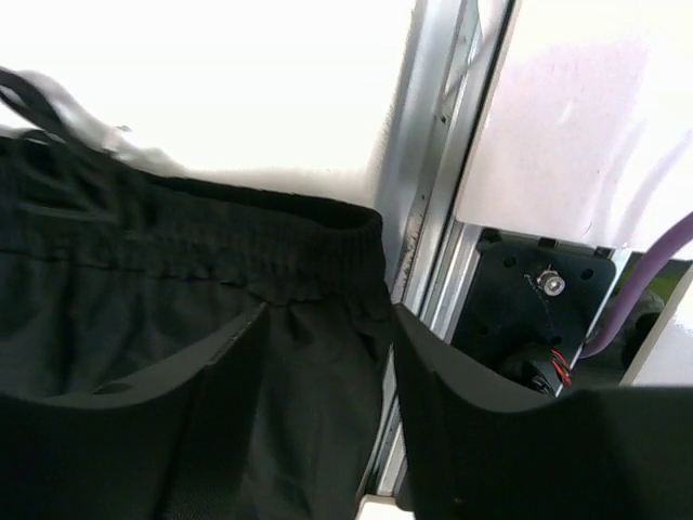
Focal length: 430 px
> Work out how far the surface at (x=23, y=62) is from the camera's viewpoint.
17.0 centimetres
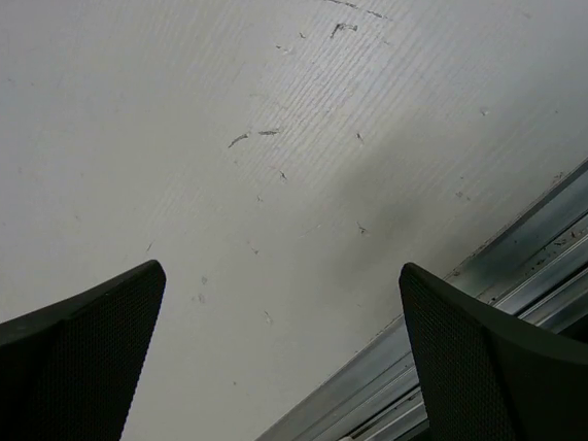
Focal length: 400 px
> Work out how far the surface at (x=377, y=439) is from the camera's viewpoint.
25.0 centimetres
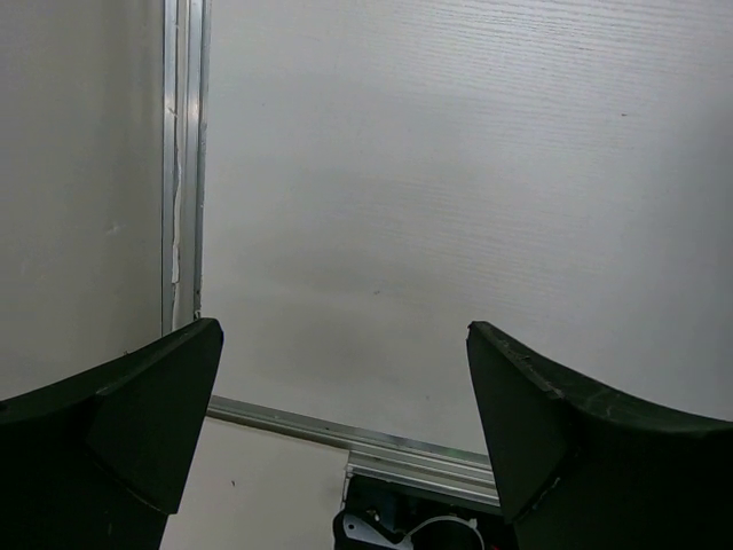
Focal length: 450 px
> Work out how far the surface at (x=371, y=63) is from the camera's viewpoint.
32.2 centimetres
